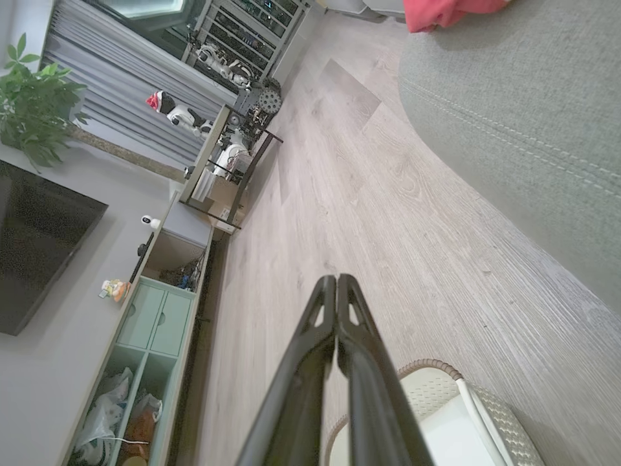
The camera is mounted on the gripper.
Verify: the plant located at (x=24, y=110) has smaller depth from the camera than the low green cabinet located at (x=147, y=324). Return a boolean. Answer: false
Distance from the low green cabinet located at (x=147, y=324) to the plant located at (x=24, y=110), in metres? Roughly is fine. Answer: 2.63 metres
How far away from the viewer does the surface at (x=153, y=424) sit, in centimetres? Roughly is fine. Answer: 154 centimetres
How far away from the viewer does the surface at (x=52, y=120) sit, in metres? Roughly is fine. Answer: 3.04 metres
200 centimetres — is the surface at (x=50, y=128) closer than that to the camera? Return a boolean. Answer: false
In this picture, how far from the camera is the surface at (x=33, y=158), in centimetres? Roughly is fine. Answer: 277 centimetres
